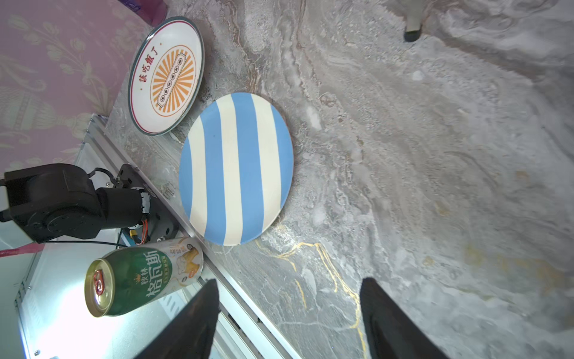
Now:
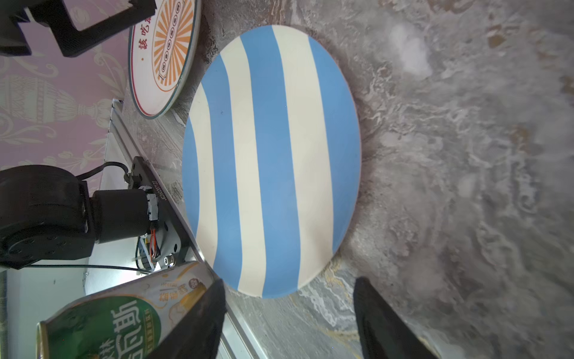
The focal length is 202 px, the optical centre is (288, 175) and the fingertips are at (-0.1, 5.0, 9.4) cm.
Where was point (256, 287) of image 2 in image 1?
[236, 240]
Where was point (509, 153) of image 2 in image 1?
[344, 161]
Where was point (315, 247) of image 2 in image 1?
[271, 209]
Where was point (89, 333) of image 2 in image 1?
[133, 263]
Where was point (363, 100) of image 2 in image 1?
[295, 137]
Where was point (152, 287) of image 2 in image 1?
[164, 246]
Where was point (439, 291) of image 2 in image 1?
[324, 220]
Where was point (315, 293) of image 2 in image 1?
[271, 236]
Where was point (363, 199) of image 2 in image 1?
[295, 183]
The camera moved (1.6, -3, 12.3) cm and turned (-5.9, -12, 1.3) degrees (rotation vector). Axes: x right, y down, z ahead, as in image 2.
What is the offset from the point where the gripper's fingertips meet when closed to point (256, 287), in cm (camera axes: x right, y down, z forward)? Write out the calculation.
Match in image 1: (236, 240)
Lens distortion: small
Without the rotation = (236, 240) rotated by (5.9, 12, -1.3) degrees = (281, 217)
Disparity in y = 217 - 287 = -70 px
Pixels from centre = 217 - 175 = 42 px
Depth = (focal length · move down - pixels from centre · move ahead) / disparity = (202 · (-3) - 42 · 12.3) / (-70) = (-606 - 516.6) / (-70) = -1122.6 / (-70) = 16.0 cm
Right of the camera ≈ -2.6 cm
Down from the camera ≈ 8.3 cm
From the fingertips = (right, down, depth) - fingertips = (-2.6, 8.3, 16.0) - (-0.1, 5.0, 9.4) = (-2.5, 3.3, 6.6) cm
Between the fingers? no
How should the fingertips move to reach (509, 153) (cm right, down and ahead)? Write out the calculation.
Match in image 1: (344, 161)
Lens distortion: small
Without the rotation = (344, 161) rotated by (5.9, 12, -1.3) degrees = (394, 136)
Disparity in x = 394 - 509 = -115 px
Pixels from centre = 394 - 288 = 106 px
Depth = (focal length · move right - pixels from centre · move ahead) / disparity = (202 · 1.6 - 106 · 12.3) / (-115) = (323.2 - 1303.8) / (-115) = -980.6 / (-115) = 8.5 cm
Right of the camera = (x - centre x) · depth / focal length = (509 - 288) · 8.5 / 202 = 9.3 cm
Down from the camera = (y - centre y) · depth / focal length = (153 - 175) · 8.5 / 202 = -0.9 cm
From the fingertips = (right, down, depth) - fingertips = (9.3, -0.9, 8.5) - (-0.1, 5.0, 9.4) = (9.4, -5.9, -0.9) cm
Between the fingers? no
